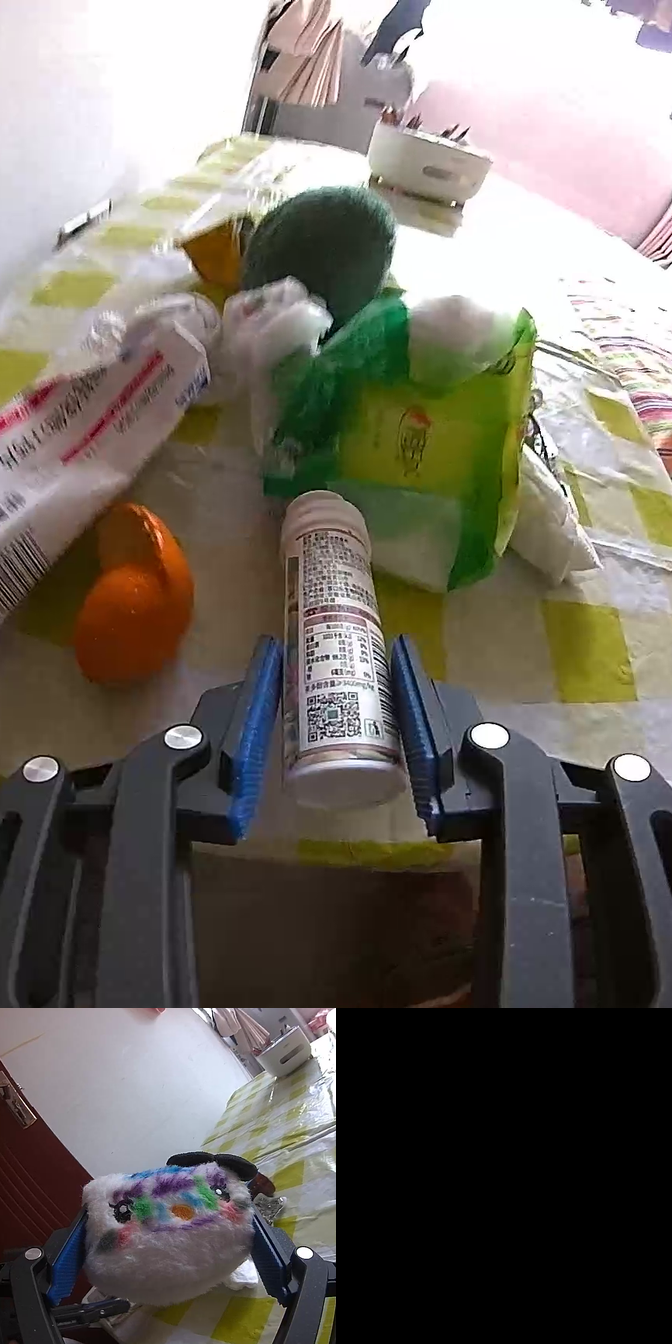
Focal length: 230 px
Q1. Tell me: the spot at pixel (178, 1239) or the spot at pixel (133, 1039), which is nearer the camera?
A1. The spot at pixel (178, 1239).

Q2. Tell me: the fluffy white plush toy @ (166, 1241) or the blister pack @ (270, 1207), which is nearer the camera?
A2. The fluffy white plush toy.

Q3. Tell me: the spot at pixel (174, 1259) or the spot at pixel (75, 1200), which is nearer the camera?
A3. The spot at pixel (174, 1259).

